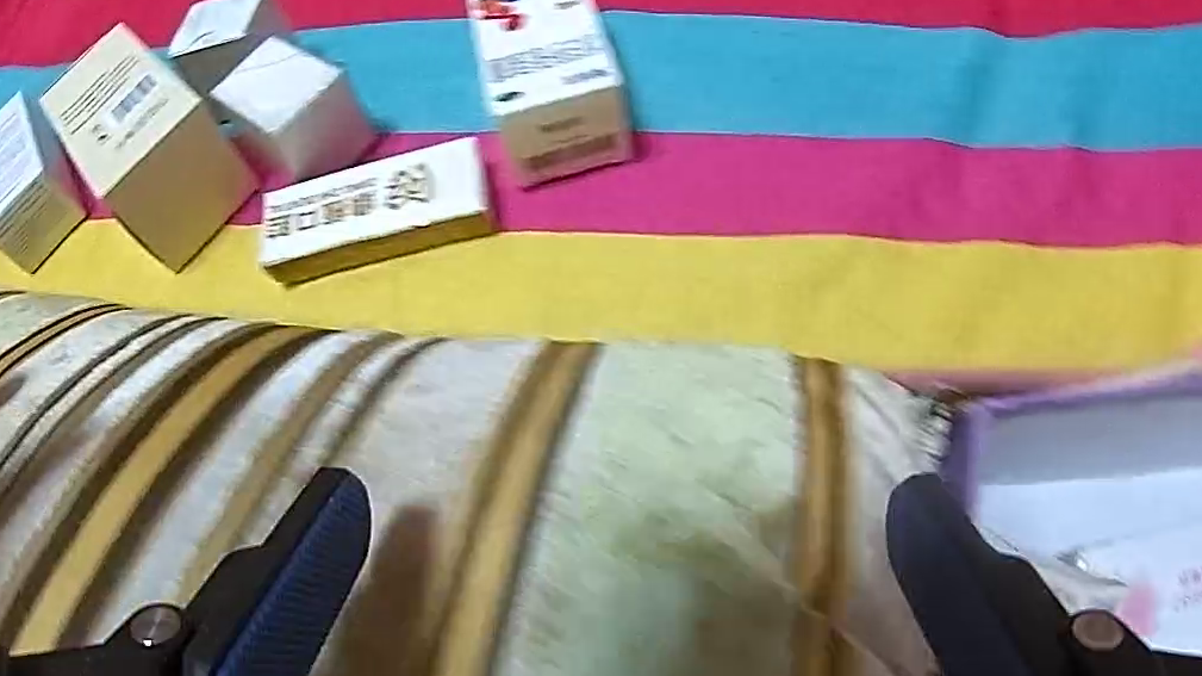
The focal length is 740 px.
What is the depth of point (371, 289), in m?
0.231
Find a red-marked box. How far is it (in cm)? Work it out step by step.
Location: (548, 75)
Edge pixels: (482, 92), (616, 55)
Span in pixels = sqrt((616 - 482)**2 + (92 - 55)**2) = 139 px
Physical span ~ 4.3 cm
Depth = focal length * physical span / span in pixels = 740 * 4.3 / 139 = 22.9 cm
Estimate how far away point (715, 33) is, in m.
0.278
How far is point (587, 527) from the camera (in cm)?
13.3
